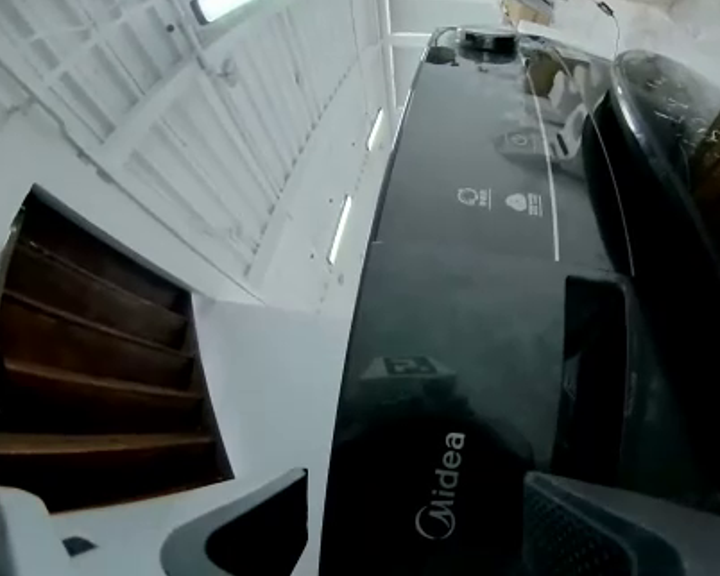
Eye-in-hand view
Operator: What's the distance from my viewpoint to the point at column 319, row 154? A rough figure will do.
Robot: 3.7 m.
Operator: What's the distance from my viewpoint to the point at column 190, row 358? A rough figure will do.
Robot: 1.6 m.
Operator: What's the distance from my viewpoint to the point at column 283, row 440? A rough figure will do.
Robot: 1.4 m.
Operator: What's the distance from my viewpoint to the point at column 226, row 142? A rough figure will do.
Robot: 2.2 m.
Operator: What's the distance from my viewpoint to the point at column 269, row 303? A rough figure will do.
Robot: 2.8 m.
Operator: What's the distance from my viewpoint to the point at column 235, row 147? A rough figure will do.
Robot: 2.3 m.
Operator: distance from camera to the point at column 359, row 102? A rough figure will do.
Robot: 4.6 m.
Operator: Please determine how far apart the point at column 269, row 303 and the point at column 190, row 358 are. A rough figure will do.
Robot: 1.2 m.
